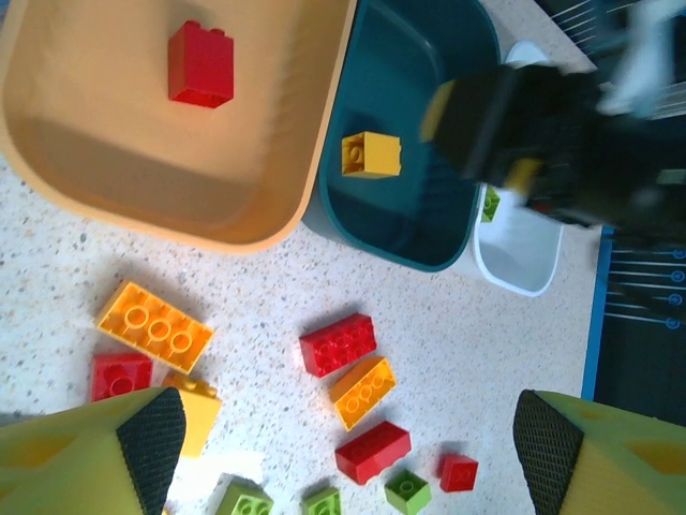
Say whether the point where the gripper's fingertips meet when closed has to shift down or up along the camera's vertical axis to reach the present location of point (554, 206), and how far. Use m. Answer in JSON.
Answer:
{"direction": "up", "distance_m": 0.060}

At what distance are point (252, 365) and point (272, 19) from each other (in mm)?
262

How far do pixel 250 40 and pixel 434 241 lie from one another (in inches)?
8.78

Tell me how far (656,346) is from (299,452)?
611mm

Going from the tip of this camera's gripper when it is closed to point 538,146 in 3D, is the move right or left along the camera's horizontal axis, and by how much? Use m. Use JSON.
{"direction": "right", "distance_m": 0.090}

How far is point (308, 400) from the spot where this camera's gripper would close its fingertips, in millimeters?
273

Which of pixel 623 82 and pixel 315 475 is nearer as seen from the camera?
pixel 623 82

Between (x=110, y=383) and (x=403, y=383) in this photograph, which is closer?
(x=110, y=383)

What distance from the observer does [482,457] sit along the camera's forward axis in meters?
0.506

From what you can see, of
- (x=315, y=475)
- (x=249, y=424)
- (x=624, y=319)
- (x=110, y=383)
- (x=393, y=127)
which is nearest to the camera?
(x=110, y=383)

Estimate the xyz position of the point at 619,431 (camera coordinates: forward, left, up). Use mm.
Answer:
(69, -46, -29)

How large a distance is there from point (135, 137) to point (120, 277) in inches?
3.49

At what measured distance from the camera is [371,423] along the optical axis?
1.295 ft

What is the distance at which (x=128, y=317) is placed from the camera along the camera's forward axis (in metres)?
0.248

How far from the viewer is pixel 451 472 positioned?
0.436m

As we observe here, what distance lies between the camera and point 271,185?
29.6 centimetres

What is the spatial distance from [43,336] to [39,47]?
0.520 ft

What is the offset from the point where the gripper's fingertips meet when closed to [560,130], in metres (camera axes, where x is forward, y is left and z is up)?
(0.096, -0.098, 0.092)

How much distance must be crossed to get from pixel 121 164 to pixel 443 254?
25.3 cm

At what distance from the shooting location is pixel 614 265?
0.718 m

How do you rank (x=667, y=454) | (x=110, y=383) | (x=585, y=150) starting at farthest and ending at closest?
(x=110, y=383), (x=585, y=150), (x=667, y=454)

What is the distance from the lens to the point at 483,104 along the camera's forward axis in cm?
21.0

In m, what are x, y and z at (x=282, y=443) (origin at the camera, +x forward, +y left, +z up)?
(0.337, 0.049, -0.151)

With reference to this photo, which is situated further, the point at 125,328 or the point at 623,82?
the point at 125,328

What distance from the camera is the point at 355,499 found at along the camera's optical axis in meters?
0.386

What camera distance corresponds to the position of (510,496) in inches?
21.53

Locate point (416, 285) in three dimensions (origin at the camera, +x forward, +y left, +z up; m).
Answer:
(0.424, -0.075, -0.029)
